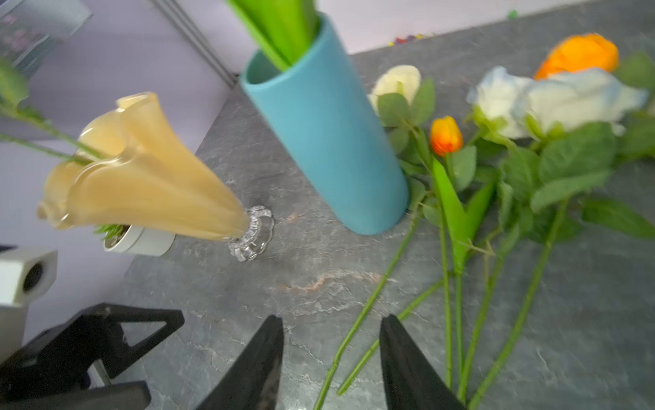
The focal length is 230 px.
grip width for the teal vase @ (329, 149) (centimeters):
7.3
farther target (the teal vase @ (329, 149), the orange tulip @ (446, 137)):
orange tulip
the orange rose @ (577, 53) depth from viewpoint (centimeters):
23.5
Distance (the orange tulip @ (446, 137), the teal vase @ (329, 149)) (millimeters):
166
